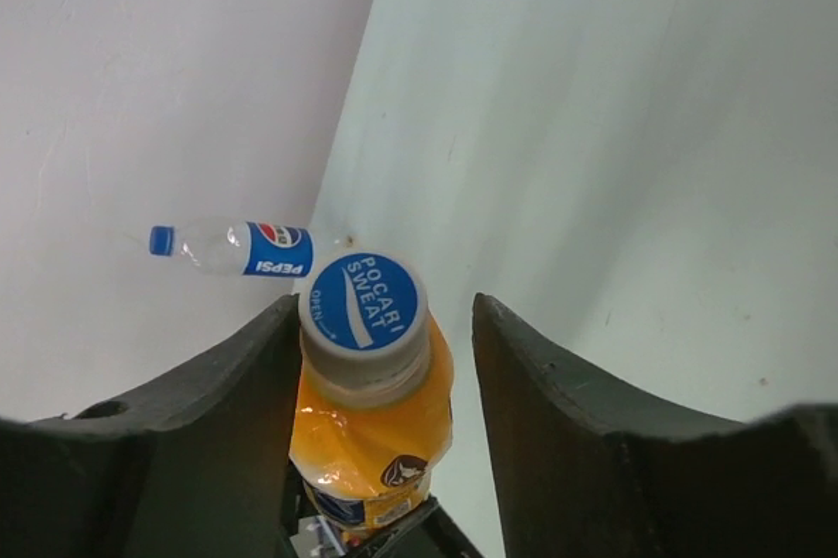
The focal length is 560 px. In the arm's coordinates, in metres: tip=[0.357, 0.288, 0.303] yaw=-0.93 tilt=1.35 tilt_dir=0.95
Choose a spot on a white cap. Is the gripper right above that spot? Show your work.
White cap: pixel (362, 301)
Spot straight below the gripper: (791, 358)
Gap right in the image ~ 0.013 m (as if seen from straight overhead; perspective puts the point's pixel left of the landing spot)
Gap up in the image ~ -0.003 m
Image right, in the arm's axes = (cos(yaw), sin(yaw)) = (cos(-0.93), sin(-0.93)) = (0.598, -0.802)
Image up, in the arm's axes = (-sin(yaw), cos(yaw)) = (0.802, 0.598)
Move = gap right * image right + gap up * image up = 0.013 * (0.598, -0.802) + (-0.003) * (0.802, 0.598) = (0.005, -0.012) m
Target = tip + move = (0.357, 0.288) + (0.005, -0.012) = (0.362, 0.276) m
Length of the move = sqrt(0.005**2 + (-0.012)**2) = 0.013 m
Lined up (within 0.02 m)? 0.013 < 0.02, so yes
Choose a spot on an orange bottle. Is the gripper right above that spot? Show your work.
Orange bottle: pixel (372, 432)
Spot straight below the gripper: (791, 358)
Gap right in the image ~ -0.007 m
Gap up in the image ~ -0.033 m
Image right, in the arm's axes = (cos(yaw), sin(yaw)) = (cos(-0.93), sin(-0.93)) = (0.598, -0.802)
Image up, in the arm's axes = (-sin(yaw), cos(yaw)) = (0.802, 0.598)
Move = gap right * image right + gap up * image up = -0.007 * (0.598, -0.802) + (-0.033) * (0.802, 0.598) = (-0.031, -0.014) m
Target = tip + move = (0.357, 0.288) + (-0.031, -0.014) = (0.326, 0.274) m
Length of the move = sqrt((-0.031)**2 + (-0.014)**2) = 0.034 m
Lined up (within 0.02 m)? 0.034 >= 0.02, so no
